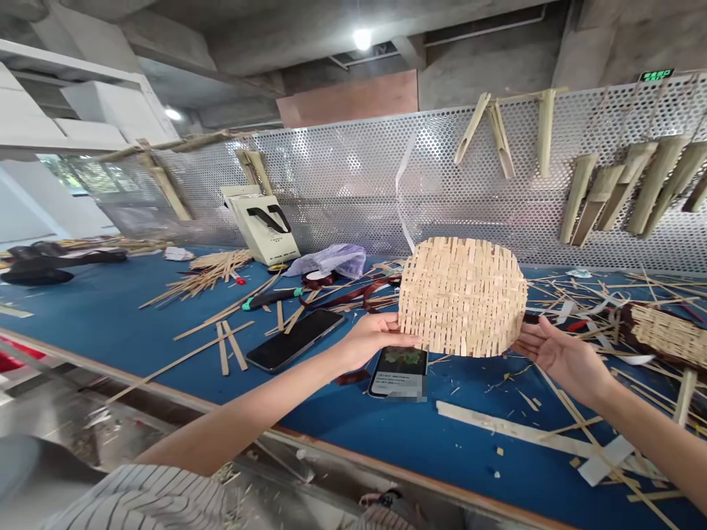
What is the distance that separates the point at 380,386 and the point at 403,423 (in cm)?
5.9

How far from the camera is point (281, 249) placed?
0.87 metres

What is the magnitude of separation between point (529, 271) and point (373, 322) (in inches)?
20.38

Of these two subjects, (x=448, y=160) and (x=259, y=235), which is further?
(x=259, y=235)

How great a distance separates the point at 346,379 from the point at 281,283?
0.45m

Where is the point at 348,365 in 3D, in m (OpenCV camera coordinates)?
(-0.004, 0.165, 0.295)

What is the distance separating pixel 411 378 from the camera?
12.15 inches

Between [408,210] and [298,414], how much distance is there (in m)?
0.62

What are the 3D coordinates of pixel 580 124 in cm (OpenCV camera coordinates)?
(45.3, -38.0, 38.0)

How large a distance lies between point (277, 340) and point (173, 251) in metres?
0.95

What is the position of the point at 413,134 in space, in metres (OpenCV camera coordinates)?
(0.149, -0.429, 0.551)

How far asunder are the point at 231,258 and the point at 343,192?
0.53 meters

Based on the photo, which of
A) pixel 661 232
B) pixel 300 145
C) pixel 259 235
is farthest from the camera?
pixel 259 235

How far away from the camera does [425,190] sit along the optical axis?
23.80 inches

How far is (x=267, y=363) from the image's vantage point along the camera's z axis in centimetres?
41.1

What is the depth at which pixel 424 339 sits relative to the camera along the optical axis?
30.3 centimetres

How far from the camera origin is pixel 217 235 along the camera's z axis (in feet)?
4.56

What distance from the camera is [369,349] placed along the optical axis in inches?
11.43

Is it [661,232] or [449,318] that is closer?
[449,318]

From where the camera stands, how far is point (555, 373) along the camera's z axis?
240 mm

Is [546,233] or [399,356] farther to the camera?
[546,233]

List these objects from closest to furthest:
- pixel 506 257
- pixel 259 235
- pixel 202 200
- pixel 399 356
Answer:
1. pixel 506 257
2. pixel 399 356
3. pixel 259 235
4. pixel 202 200

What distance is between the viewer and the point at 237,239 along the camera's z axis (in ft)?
4.28
